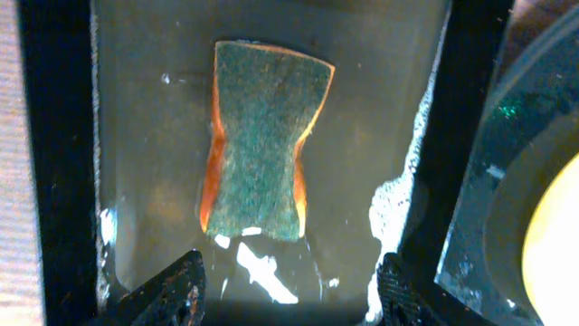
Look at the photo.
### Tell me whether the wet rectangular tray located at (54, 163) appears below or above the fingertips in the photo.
In the photo, the wet rectangular tray located at (54, 163) is above the fingertips.

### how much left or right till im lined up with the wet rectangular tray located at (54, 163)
I need to move sideways to line up with the wet rectangular tray, and the move is 9.8cm left.

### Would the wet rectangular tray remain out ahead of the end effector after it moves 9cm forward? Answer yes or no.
No.

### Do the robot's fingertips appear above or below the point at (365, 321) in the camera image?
The robot's fingertips appear above the point at (365, 321) in the camera image.

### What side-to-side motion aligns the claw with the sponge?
Relative to the jaws, the side-to-side position of the sponge is 1.4cm left.

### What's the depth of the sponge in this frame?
The depth of the sponge is 13.1cm.

